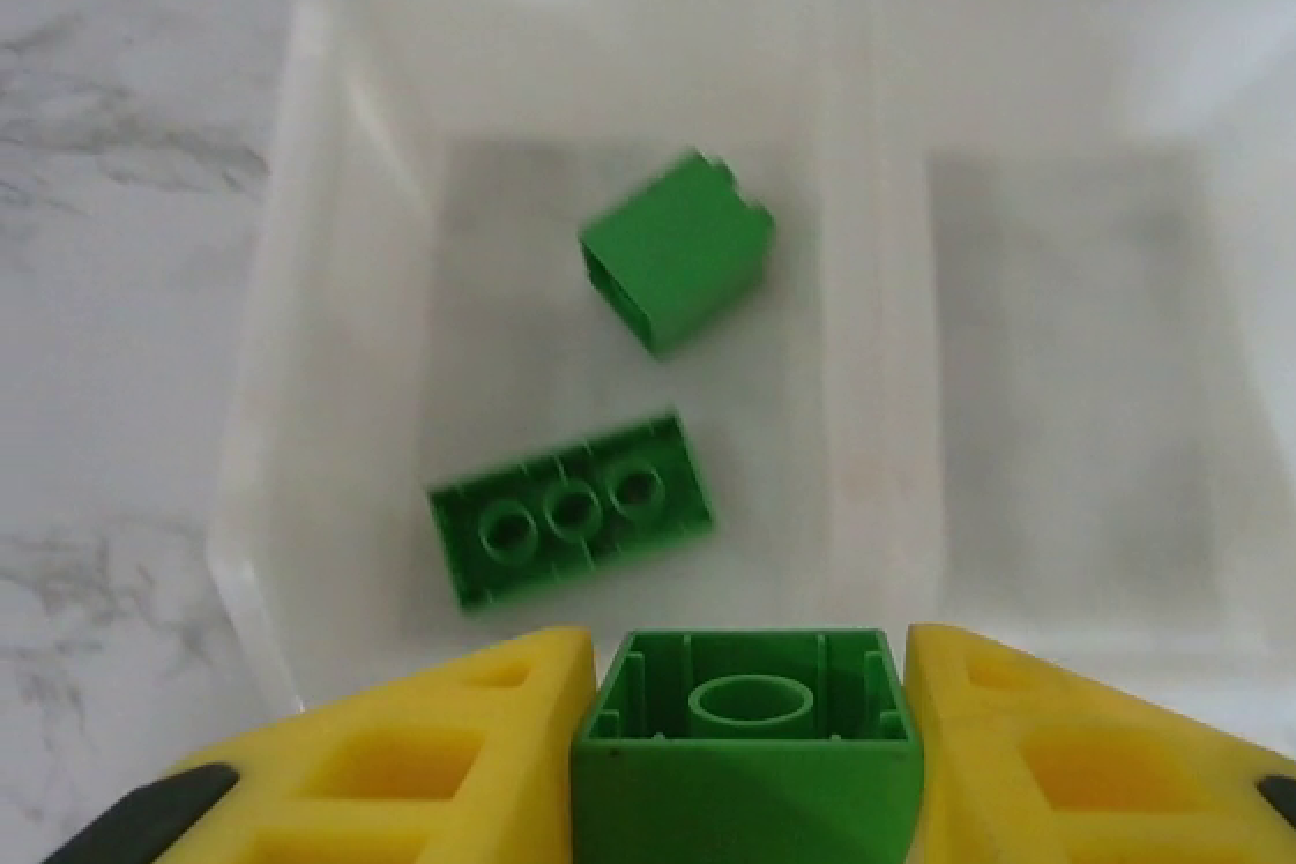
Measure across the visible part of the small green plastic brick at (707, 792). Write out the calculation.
Real size ≈ 3.0 cm
Endpoints: (571, 792), (918, 792)
Size in pixels = 918 - 571 = 347 px
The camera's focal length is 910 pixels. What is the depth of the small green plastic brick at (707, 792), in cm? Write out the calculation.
Distance from the camera = focal length * real size / size in pixels = 910 * 3.0 / 347 = 7.9 cm
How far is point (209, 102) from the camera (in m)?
0.265
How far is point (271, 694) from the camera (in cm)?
18.1
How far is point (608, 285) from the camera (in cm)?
24.6
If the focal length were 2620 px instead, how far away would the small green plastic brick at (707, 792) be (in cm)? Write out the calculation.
Distance from the camera = focal length * real size / size in pixels = 2620 * 3.0 / 347 = 22.7 cm
